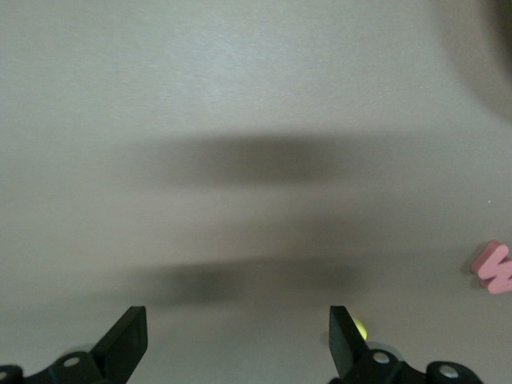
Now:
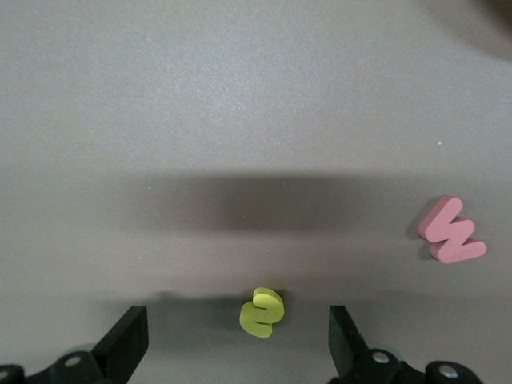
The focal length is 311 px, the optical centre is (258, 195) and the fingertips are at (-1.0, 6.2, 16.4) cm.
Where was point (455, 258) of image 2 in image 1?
[501, 290]
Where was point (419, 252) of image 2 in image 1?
[471, 283]
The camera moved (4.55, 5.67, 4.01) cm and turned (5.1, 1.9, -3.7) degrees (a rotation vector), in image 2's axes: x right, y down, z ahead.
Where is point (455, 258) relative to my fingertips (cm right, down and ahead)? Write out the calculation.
Same point in image 1: (501, 290)
Lens distortion: small
Corrected for the turn = (501, 290) rotated by (-5.1, -1.9, 3.7) degrees = (485, 334)
Shift in y = 334 - 258 = 76 px
Pixels from centre = 334 - 195 = 139 px
Depth = (focal length * move down - pixels from centre * move ahead) / shift = (311 * 5.67 - 139 * 4.01) / 76 = (1763.37 - 557.39) / 76 = 1205.98 / 76 = 15.9 cm
Right of the camera = (x - centre x) * depth / focal length = (455 - 258) * 15.9 / 311 = 10.1 cm
Down from the camera = (y - centre y) * depth / focal length = (258 - 195) * 15.9 / 311 = 3.2 cm
Offset = (right, down, depth) - fingertips = (10.1, 3.2, 15.9) - (-1.0, 6.2, 16.4) = (11.1, -3.0, -0.5) cm
Would closing now pinch that exact spot? no
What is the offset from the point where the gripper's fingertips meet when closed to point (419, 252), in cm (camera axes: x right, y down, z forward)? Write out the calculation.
Same point in image 1: (471, 283)
Lens distortion: small
Corrected for the turn = (471, 283) rotated by (-5.1, -1.9, 3.7) degrees = (456, 325)
Shift in y = 325 - 252 = 73 px
Pixels from centre = 325 - 195 = 130 px
Depth = (focal length * move down - pixels from centre * move ahead) / shift = (311 * 5.67 - 130 * 4.01) / 73 = (1763.37 - 521.3) / 73 = 1242.07 / 73 = 17.0 cm
Right of the camera = (x - centre x) * depth / focal length = (419 - 258) * 17.0 / 311 = 8.8 cm
Down from the camera = (y - centre y) * depth / focal length = (252 - 195) * 17.0 / 311 = 3.1 cm
Offset = (right, down, depth) - fingertips = (8.8, 3.1, 17.0) - (-1.0, 6.2, 16.4) = (9.8, -3.1, 0.6) cm
Would closing now pinch that exact spot? no
